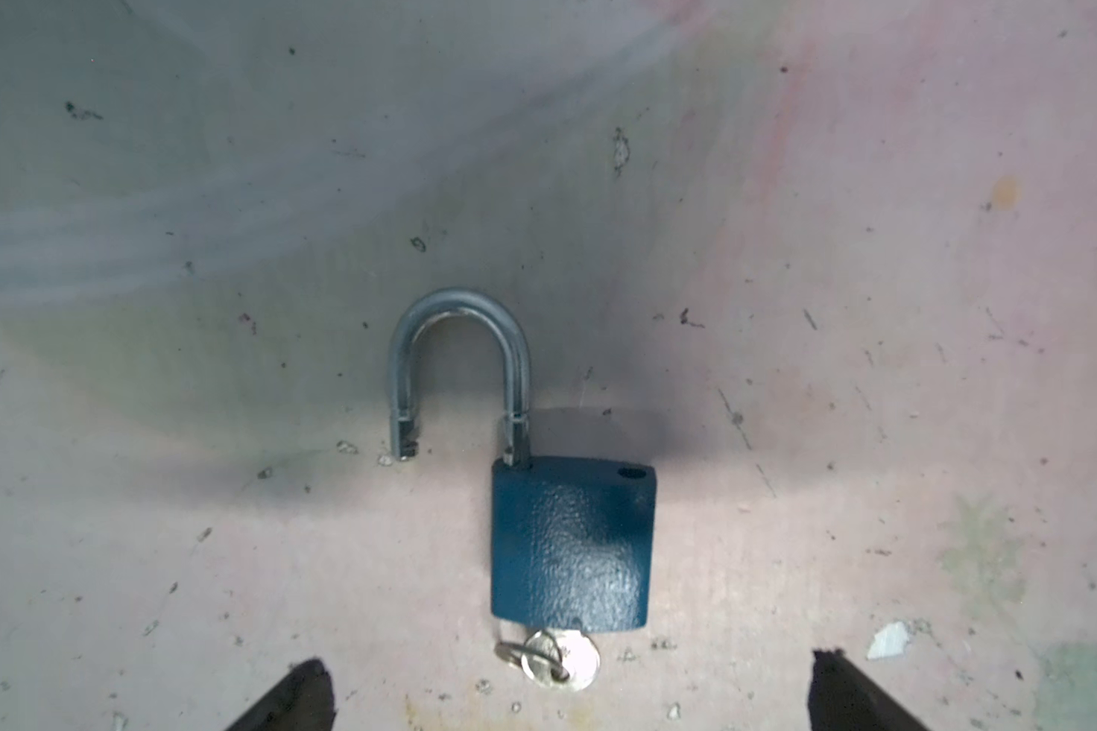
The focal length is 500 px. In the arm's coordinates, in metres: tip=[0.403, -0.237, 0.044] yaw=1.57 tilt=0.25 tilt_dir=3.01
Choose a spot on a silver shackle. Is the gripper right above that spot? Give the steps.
Silver shackle: at (449, 302)
Spot straight below the gripper: (559, 601)
Offset right in the image ≈ -0.024 m
Offset up in the image ≈ 0.063 m
Image right, in the arm's axes = (cos(yaw), sin(yaw)) = (cos(1.57), sin(1.57)) = (0.001, 1.000)
Image up, in the arm's axes = (-sin(yaw), cos(yaw)) = (-1.000, 0.001)
Move = offset right · image right + offset up · image up = -0.024 · (0.001, 1.000) + 0.063 · (-1.000, 0.001) = (-0.063, -0.024) m
New position = tip + move = (0.403, -0.237) + (-0.063, -0.024) = (0.340, -0.261) m
Distance to move = √((-0.063)² + (-0.024)²) = 0.067 m
Lined up (within 0.02 m)? 0.067 ≥ 0.02, so no
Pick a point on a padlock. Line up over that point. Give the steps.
Padlock: at (574, 507)
Spot straight below the gripper: (559, 601)
Offset right in the image ≈ 0.004 m
Offset up in the image ≈ 0.022 m
Image right, in the arm's axes = (cos(yaw), sin(yaw)) = (cos(1.57), sin(1.57)) = (0.001, 1.000)
Image up, in the arm's axes = (-sin(yaw), cos(yaw)) = (-1.000, 0.001)
Move = offset right · image right + offset up · image up = 0.004 · (0.001, 1.000) + 0.022 · (-1.000, 0.001) = (-0.022, 0.004) m
New position = tip + move = (0.403, -0.237) + (-0.022, 0.004) = (0.381, -0.233) m
Distance to move = √((-0.022)² + 0.004²) = 0.022 m
Lined up to begin with (within 0.02 m)? 0.022 ≥ 0.02, so no
